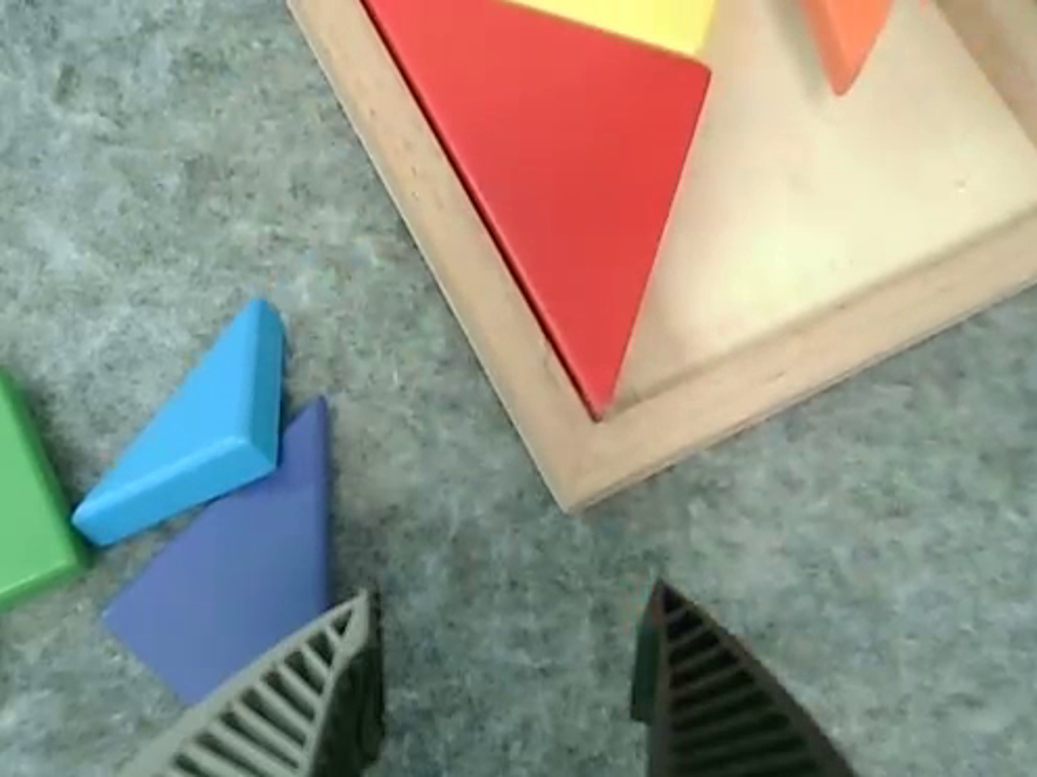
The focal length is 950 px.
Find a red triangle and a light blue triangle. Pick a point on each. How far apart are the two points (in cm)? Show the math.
Red triangle: at (565, 120), depth ≈ 15.6 cm
Light blue triangle: at (214, 439), depth ≈ 13.9 cm
Offset across the image ≈ 7.5 cm
Depth offset = 15.6 − 13.9 = 1.7 cm
Straight-line distance = √(offset across the image² + depth offset²) = √(7.5² + 1.7²) = 7.7 cm
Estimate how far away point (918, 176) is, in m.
0.176
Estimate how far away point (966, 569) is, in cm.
16.1
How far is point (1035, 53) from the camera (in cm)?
17.4
